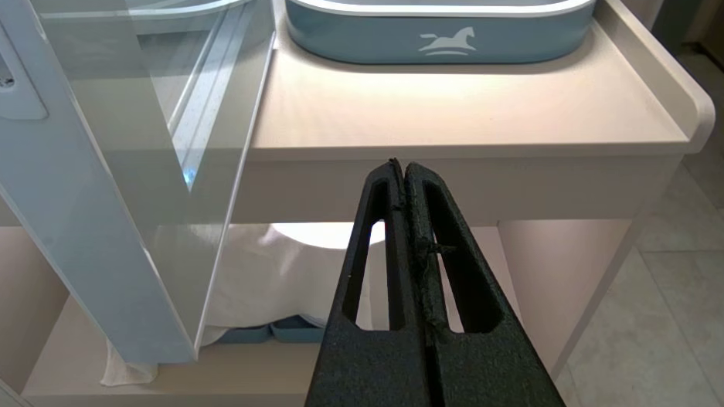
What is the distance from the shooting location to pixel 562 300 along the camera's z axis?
2.243 feet

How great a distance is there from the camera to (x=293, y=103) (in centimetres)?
46.2

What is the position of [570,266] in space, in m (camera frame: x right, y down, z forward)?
(0.270, 0.081, 0.650)

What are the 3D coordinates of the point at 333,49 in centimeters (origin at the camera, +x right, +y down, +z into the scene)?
(-2.9, -15.6, 50.7)

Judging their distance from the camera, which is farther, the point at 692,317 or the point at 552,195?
the point at 692,317

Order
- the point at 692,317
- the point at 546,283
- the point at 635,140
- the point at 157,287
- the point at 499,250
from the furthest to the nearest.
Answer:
1. the point at 692,317
2. the point at 499,250
3. the point at 546,283
4. the point at 635,140
5. the point at 157,287

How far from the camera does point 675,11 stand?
2.21 meters

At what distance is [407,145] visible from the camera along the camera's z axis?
1.375 ft

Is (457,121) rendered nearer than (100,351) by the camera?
Yes

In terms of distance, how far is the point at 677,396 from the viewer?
117.8 cm

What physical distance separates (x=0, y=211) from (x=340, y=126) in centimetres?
33.2

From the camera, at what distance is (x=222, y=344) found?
32.35 inches

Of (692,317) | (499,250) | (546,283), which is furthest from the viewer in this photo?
(692,317)

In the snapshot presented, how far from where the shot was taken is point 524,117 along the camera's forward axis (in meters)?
0.45

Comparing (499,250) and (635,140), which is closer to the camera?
(635,140)

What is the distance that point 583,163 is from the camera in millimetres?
438

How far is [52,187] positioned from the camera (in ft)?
0.58

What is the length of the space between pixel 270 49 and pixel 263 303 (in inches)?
15.41

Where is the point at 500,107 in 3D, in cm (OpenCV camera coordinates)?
(12.5, -8.7, 45.5)

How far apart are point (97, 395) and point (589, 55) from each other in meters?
0.83

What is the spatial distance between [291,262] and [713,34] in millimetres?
2396

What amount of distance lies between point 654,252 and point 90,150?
63.53 inches

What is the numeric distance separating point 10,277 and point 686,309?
1.53 m
